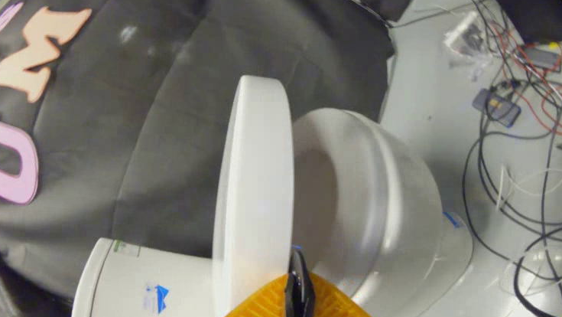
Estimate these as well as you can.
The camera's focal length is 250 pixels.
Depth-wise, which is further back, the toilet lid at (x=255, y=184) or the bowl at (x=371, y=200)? The bowl
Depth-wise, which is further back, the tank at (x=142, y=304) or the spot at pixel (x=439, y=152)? The spot at pixel (x=439, y=152)
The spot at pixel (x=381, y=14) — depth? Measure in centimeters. 82.3 cm
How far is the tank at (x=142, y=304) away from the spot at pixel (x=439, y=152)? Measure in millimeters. 717 mm
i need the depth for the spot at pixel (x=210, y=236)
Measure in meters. 0.708 m
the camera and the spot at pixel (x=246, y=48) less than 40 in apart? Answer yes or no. Yes
